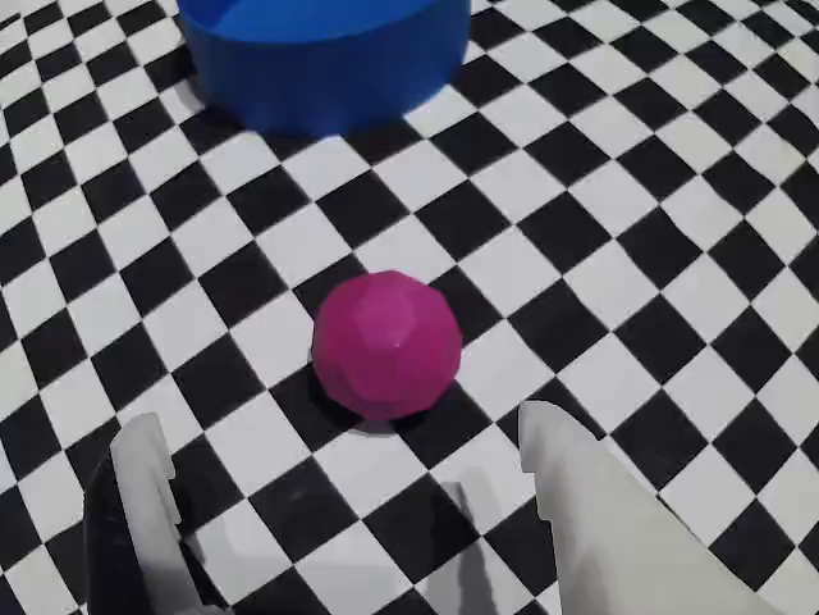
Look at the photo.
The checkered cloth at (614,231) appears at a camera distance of 195 mm.
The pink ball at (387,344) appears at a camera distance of 144 mm.
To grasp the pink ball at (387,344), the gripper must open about 33 mm.
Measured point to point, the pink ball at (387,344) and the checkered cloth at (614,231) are 83 mm apart.
